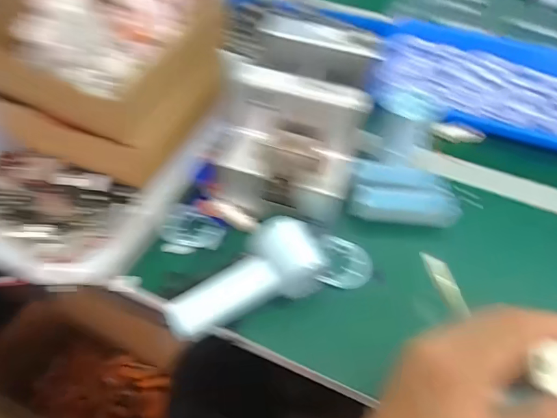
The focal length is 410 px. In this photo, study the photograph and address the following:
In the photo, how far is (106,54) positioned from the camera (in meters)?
0.396

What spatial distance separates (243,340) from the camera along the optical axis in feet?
1.243

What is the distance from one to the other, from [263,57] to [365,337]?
0.316 metres

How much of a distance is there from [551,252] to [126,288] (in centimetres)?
46.4

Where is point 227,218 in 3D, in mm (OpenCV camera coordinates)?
(-57, 10, 453)

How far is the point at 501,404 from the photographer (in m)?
0.229

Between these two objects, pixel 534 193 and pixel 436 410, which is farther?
pixel 534 193

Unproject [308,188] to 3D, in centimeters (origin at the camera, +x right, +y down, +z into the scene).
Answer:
(2.9, -2.0, 40.9)

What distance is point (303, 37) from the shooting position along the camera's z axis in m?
0.433

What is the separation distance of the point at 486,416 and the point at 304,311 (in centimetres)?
23.1

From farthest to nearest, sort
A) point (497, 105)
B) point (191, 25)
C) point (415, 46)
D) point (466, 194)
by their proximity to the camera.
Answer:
point (415, 46), point (497, 105), point (466, 194), point (191, 25)

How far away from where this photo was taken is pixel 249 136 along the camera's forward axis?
0.430 metres

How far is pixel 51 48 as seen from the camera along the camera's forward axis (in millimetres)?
370

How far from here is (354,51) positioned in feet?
1.415

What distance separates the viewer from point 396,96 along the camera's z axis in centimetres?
47.3

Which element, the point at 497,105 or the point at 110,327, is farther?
the point at 110,327

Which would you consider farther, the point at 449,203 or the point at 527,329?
the point at 449,203

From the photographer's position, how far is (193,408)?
655 mm

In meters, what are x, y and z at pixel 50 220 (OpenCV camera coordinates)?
(-0.221, 0.011, 0.392)

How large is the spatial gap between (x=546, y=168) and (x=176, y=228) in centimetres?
49.5

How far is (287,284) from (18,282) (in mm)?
225

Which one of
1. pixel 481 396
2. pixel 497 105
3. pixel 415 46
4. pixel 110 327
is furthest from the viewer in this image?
pixel 110 327

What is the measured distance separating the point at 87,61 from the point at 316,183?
0.248 metres
